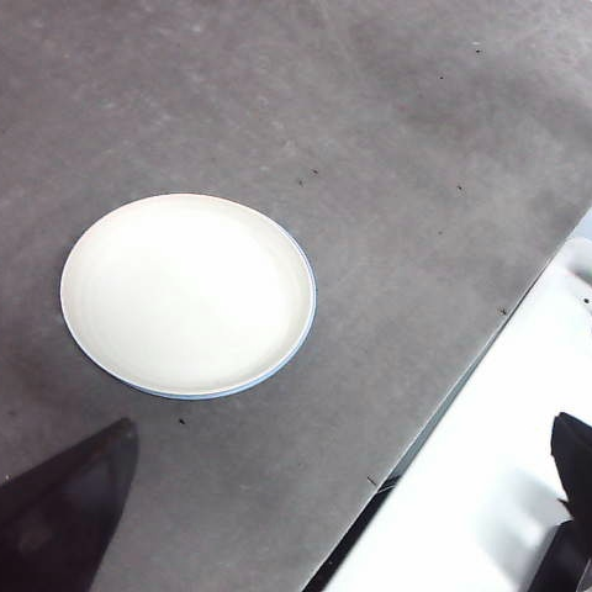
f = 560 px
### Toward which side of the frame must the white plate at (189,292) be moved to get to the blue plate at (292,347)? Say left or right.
right

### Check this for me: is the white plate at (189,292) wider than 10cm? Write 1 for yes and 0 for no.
1

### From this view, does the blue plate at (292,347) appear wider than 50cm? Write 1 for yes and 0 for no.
0

